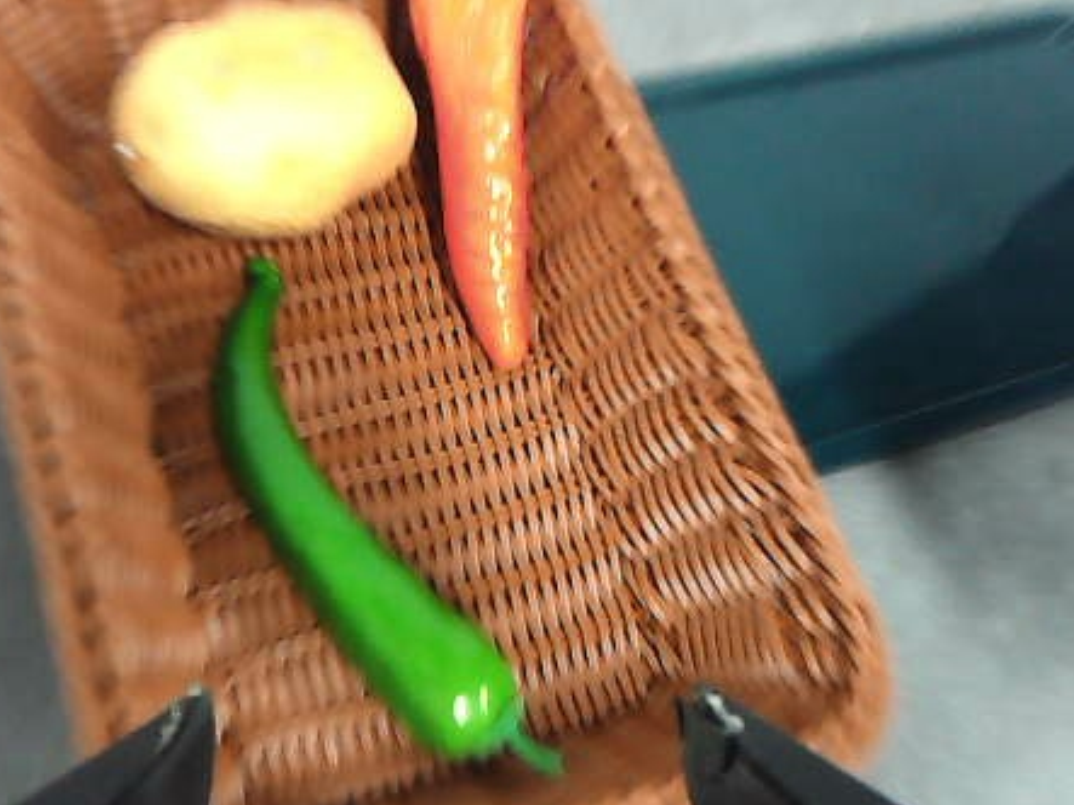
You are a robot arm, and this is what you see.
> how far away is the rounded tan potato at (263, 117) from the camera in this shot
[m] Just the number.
0.302
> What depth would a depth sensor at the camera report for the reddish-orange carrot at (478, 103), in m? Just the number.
0.331
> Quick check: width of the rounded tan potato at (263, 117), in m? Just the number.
0.083
